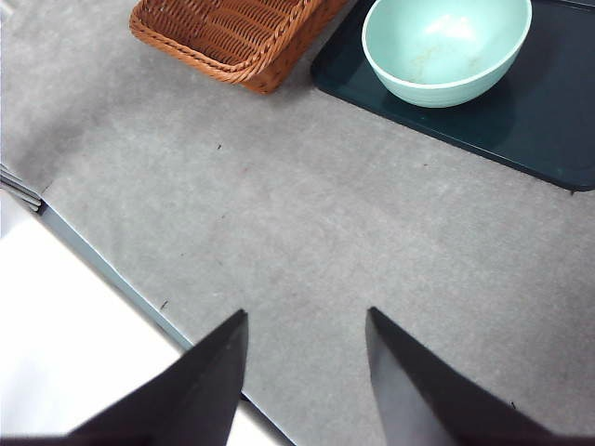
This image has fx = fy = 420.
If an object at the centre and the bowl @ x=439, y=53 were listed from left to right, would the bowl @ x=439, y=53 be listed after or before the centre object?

after

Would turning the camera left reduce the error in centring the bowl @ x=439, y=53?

no

